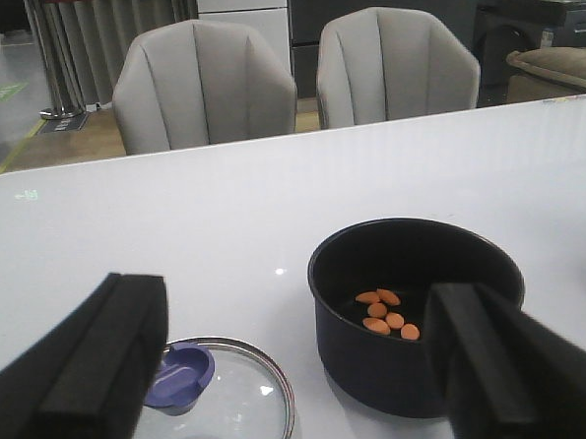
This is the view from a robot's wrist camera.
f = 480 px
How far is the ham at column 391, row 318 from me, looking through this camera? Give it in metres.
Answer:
0.467 metres
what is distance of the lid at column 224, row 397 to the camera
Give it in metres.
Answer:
0.412 metres
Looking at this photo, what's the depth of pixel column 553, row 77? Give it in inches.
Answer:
65.2 inches
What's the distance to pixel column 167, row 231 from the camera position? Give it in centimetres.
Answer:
65.5 centimetres
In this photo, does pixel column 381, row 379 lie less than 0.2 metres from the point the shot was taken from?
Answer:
nope
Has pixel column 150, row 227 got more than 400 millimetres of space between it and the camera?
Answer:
yep
